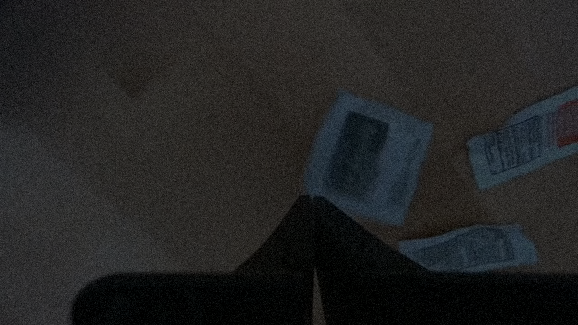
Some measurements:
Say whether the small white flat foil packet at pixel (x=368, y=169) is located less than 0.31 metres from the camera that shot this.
Yes
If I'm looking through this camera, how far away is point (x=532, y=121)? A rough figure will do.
0.13 metres
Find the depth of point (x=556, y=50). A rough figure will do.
0.12 metres
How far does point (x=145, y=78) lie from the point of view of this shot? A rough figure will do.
0.13 metres
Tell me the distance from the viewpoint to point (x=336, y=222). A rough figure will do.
0.08 metres
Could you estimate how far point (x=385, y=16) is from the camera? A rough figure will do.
0.12 metres
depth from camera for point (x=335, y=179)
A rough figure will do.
0.14 metres
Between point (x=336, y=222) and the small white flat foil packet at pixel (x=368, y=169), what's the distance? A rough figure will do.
0.06 metres
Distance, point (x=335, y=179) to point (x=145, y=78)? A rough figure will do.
0.10 metres
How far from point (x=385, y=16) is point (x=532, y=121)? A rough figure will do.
0.08 metres
